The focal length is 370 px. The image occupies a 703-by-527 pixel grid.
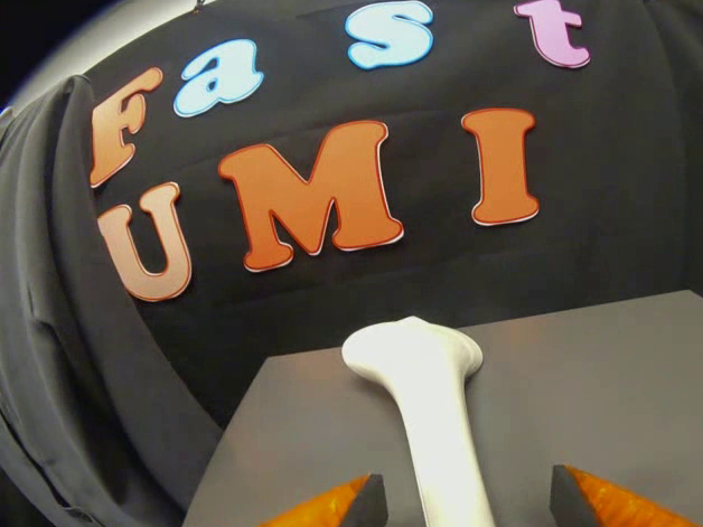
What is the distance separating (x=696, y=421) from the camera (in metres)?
0.14

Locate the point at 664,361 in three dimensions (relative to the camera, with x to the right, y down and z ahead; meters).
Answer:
(0.248, 0.082, 0.205)

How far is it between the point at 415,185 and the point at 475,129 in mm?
236

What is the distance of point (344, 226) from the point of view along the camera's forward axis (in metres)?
0.78

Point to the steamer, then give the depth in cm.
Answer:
[440, 451], 15.8 cm

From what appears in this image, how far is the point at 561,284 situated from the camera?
0.90 m

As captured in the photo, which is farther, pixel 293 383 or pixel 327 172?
pixel 327 172

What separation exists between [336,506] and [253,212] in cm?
72.8

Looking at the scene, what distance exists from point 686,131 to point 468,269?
89.4 cm

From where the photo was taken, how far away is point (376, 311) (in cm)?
81.8

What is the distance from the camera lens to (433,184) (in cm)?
80.3

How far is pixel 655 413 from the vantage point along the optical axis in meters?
0.16

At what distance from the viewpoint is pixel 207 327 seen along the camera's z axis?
32.42 inches

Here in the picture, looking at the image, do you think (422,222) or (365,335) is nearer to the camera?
(365,335)

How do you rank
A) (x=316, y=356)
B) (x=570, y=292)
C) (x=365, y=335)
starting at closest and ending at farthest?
(x=365, y=335)
(x=316, y=356)
(x=570, y=292)

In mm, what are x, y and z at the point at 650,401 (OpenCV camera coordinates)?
(201, 103, 171)

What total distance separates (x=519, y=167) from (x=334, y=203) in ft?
1.55

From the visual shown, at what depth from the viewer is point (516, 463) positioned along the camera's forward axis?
0.537ft
